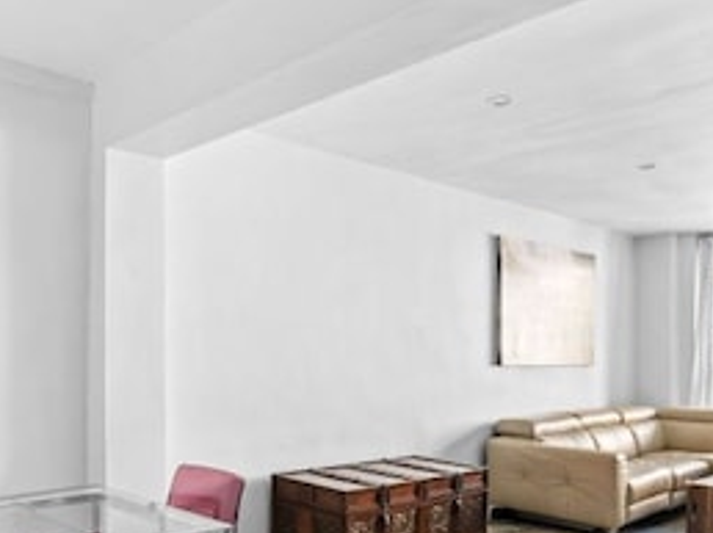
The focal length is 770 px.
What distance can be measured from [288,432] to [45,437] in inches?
53.8

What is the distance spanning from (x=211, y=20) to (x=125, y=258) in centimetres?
131

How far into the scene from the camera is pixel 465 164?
201 inches

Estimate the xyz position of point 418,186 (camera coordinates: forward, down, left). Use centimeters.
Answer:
(554, -56, -48)

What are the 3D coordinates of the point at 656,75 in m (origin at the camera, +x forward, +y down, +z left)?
(3.38, -0.85, -1.36)

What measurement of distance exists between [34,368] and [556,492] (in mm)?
3446

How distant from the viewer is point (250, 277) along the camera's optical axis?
4513 millimetres

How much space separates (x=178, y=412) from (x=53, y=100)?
1.62 meters

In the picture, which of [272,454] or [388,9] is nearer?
[388,9]

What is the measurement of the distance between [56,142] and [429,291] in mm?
2667

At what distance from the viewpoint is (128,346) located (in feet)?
12.7

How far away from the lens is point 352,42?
250 centimetres

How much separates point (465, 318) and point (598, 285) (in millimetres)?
2085

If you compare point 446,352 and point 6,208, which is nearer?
point 6,208

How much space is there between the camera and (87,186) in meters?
3.98

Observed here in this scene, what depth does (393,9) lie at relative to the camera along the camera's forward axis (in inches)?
89.6

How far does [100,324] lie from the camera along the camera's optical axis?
3.82 meters

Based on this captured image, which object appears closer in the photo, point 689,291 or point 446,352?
point 446,352

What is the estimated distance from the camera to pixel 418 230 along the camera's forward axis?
553cm

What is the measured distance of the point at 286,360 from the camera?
4.63 metres

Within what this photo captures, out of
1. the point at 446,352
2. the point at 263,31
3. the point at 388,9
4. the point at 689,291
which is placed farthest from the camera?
the point at 689,291

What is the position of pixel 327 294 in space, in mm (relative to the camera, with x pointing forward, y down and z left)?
(4898, 188, 152)

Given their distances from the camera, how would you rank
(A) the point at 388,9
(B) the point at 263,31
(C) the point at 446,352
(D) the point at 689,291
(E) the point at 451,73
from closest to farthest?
(A) the point at 388,9, (B) the point at 263,31, (E) the point at 451,73, (C) the point at 446,352, (D) the point at 689,291
